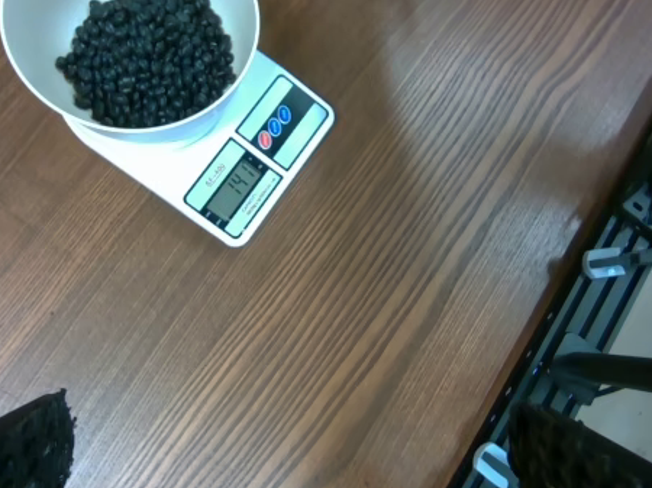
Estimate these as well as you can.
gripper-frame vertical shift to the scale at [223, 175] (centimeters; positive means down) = 3.9
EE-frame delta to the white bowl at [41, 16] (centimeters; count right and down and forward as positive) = -18.4, -7.9, 29.9
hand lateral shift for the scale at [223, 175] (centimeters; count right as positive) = -6.4
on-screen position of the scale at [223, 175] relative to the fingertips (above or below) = above
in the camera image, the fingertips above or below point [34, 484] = above
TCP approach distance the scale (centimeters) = 30.6
